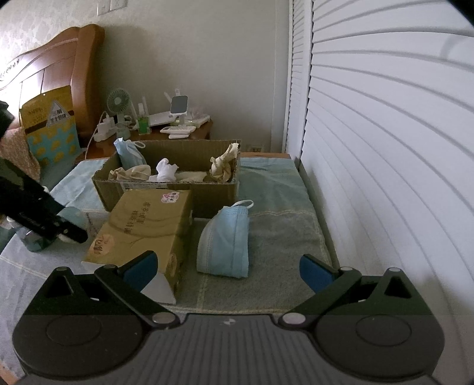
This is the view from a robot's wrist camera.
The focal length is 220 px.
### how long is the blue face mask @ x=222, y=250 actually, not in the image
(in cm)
About 8.2 centimetres

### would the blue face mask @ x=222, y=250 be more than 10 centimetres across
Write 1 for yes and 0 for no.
0

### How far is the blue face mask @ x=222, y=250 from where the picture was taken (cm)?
About 23.5 centimetres

